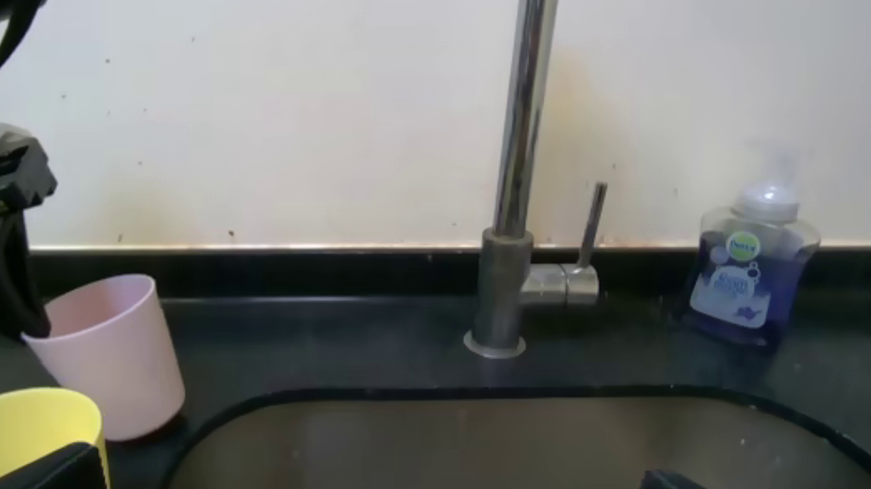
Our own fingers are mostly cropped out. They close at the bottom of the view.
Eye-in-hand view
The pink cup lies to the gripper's left.
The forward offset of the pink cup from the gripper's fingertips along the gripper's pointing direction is 169 mm.
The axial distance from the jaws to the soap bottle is 323 mm.
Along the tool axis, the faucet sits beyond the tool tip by 304 mm.
